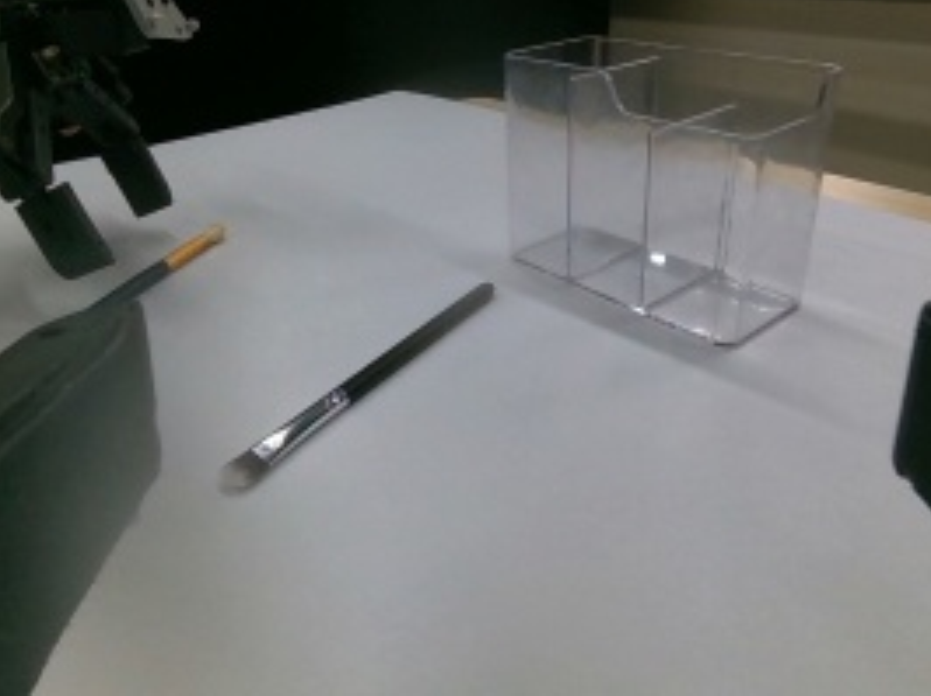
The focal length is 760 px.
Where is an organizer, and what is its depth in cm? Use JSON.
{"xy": [666, 180], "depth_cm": 28.6}
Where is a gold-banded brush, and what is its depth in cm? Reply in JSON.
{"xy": [180, 253], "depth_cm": 38.9}
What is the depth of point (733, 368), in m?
0.281
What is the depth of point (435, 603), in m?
0.193
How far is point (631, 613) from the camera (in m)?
0.187
